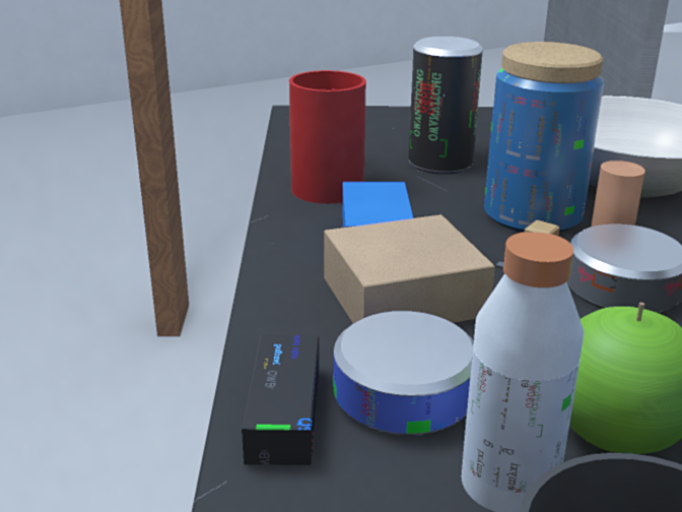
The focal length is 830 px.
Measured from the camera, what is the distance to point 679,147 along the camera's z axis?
0.828m

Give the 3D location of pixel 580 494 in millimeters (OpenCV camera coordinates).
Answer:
(89, 89, 307)

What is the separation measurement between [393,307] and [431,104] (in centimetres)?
30.0

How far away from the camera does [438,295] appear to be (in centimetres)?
55.7

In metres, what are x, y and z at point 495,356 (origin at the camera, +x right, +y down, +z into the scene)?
(0.071, 0.046, 0.378)

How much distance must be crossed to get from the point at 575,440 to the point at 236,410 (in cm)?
19.4

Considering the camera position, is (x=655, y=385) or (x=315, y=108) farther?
(x=315, y=108)

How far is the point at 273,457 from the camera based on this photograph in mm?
441

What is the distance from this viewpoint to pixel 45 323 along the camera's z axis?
6.534 feet

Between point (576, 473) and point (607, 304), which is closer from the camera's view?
point (576, 473)

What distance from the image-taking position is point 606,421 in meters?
0.420

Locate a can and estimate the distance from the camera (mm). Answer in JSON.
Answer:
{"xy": [403, 373], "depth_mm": 459}

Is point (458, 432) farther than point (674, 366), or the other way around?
point (458, 432)

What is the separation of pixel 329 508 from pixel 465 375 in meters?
0.106

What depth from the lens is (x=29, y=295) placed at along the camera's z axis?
211.1 centimetres

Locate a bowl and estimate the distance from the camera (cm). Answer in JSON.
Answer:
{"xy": [662, 138], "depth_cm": 84.3}

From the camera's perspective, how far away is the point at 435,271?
552 millimetres

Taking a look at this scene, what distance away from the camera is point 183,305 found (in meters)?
1.974

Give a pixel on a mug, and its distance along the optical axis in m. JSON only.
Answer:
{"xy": [326, 133], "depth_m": 0.722}

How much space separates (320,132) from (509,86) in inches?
6.61
